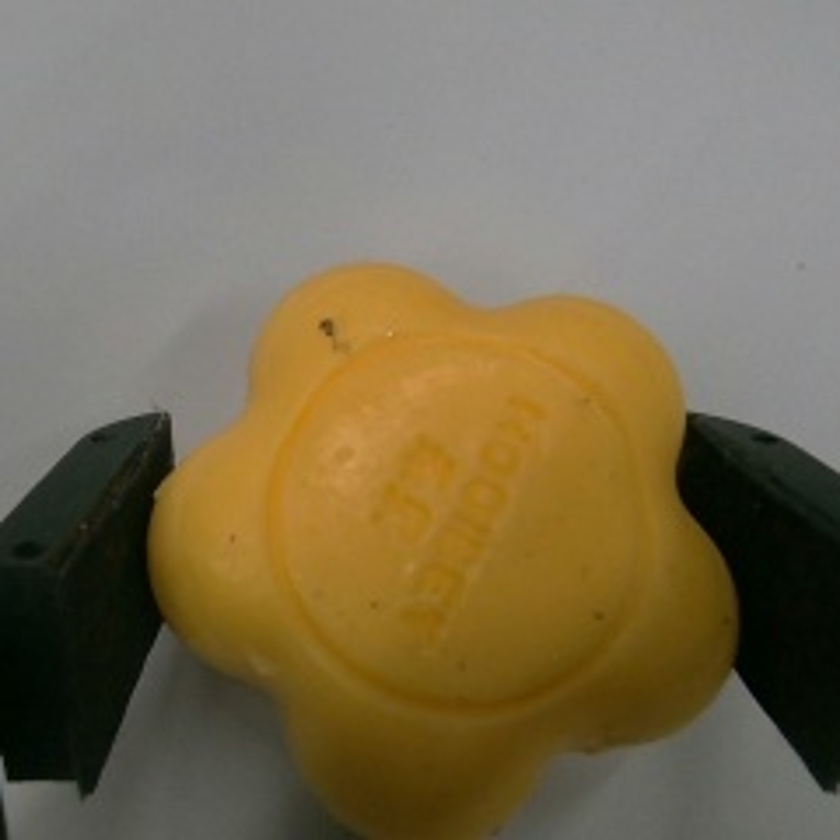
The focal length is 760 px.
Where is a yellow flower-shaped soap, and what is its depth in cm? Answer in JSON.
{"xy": [439, 565], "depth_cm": 6.7}
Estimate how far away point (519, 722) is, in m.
0.066
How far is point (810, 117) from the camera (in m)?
0.132
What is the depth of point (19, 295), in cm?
12.1
